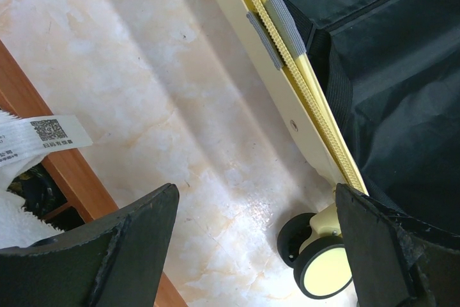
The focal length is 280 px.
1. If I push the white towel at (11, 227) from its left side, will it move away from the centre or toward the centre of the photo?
Toward the centre
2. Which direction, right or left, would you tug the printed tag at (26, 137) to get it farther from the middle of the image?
Left
